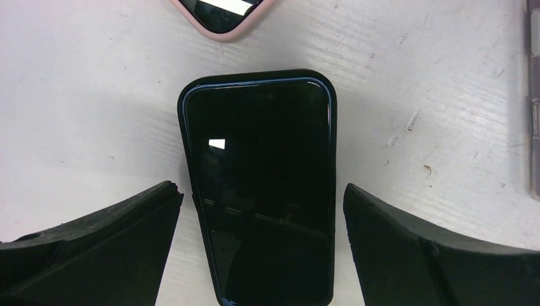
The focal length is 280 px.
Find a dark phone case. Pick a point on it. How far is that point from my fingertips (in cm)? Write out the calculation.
Where the fingertips would meet: at (259, 187), depth ≈ 14.9 cm
Dark phone case: at (183, 127), depth ≈ 13.6 cm
Ahead = object depth - fingertip depth = 13.6 - 14.9 = -1.3 cm
Right of the fingertips ≈ -3.7 cm
Down from the fingertips ≈ -3.1 cm
Straight-line distance = sqrt(ahead^2 + right^2 + down^2) = sqrt((-1.3)^2 + (-3.7)^2 + (-3.1)^2) = 5.0 cm
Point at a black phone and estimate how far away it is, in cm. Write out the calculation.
Position in the image: (261, 191)
Edge pixels: (191, 187), (335, 187)
Span in the image = 335 - 191 = 144 px
True span ≈ 7.7 cm
Distance = focal length * true span / span in the image = 280 * 7.7 / 144 = 15.0 cm
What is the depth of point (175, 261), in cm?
18.3
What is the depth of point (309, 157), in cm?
13.9
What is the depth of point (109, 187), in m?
0.164
